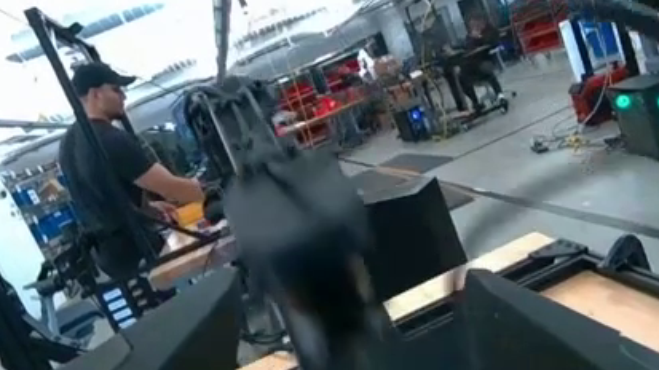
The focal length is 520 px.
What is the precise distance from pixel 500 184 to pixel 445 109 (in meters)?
2.01

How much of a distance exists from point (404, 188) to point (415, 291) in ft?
6.41

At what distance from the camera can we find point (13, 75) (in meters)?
4.63

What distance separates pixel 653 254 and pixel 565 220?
711mm

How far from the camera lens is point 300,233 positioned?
0.22 m

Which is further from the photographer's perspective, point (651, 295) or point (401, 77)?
point (401, 77)

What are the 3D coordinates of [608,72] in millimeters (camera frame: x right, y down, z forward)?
(2239, -901, 4216)

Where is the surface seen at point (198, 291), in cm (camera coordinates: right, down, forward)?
(-2.3, 1.9, 8.9)

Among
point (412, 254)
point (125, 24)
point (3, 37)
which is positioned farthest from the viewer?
point (125, 24)

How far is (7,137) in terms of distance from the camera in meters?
4.62

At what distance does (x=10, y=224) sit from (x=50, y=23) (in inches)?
132.11

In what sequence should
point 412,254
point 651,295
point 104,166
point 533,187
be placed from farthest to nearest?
point 533,187
point 412,254
point 104,166
point 651,295

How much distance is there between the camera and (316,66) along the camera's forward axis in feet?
18.75

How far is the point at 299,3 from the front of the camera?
18.101 feet

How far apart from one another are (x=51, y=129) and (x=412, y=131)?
383.3 cm

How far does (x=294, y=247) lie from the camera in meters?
0.21

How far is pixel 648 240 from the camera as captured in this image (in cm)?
247.1

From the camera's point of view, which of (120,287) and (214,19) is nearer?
(120,287)

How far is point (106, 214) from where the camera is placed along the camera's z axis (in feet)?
6.49

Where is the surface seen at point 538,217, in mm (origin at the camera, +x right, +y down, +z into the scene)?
(1297, 205, 3235)

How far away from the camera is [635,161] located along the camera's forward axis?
138.04 inches

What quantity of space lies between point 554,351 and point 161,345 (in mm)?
55

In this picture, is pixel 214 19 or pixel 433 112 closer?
pixel 214 19
